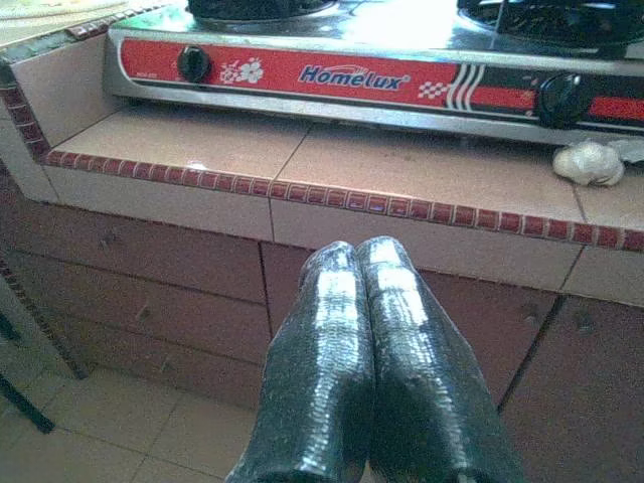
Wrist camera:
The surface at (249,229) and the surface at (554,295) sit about 32.6 centimeters from each other.
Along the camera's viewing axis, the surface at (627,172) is 37.5 centimeters out.
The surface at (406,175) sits 38.4 centimeters from the camera.
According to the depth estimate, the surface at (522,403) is 54.2 centimeters from the camera.
